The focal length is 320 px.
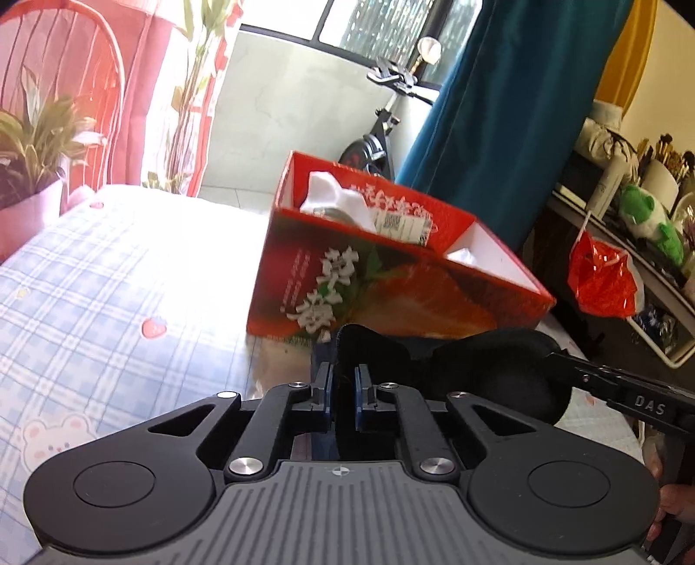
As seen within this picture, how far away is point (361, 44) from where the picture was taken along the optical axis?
1.692 m

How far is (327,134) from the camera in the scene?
75.56 inches

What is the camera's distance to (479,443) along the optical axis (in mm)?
66

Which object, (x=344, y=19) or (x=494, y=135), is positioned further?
(x=344, y=19)

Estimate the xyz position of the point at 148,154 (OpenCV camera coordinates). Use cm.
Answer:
(-41.3, -29.5, 55.7)

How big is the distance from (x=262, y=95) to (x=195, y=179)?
111.6cm

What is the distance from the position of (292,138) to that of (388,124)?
0.656m

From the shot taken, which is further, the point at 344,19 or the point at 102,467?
the point at 344,19

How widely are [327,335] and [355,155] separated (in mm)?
1653

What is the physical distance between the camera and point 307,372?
0.282m

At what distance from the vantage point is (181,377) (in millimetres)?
230

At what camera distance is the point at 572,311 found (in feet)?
2.645

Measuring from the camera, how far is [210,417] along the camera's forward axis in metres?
0.078

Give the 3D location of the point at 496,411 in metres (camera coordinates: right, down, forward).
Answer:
(0.044, 0.034, 0.081)

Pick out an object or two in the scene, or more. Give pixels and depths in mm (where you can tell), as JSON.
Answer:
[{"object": "black soft eye mask", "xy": [491, 369]}, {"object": "clear packet", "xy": [277, 364]}, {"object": "blue checked cloth", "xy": [108, 295], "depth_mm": 260}, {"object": "potted plant", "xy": [30, 164]}, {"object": "red bag", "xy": [603, 277], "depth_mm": 418}, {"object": "red strawberry-print box", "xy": [391, 287], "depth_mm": 271}]

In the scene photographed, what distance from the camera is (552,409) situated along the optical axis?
191mm

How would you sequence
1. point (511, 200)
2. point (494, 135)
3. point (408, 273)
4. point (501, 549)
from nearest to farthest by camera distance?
point (501, 549)
point (408, 273)
point (494, 135)
point (511, 200)

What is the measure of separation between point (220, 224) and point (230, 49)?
677mm
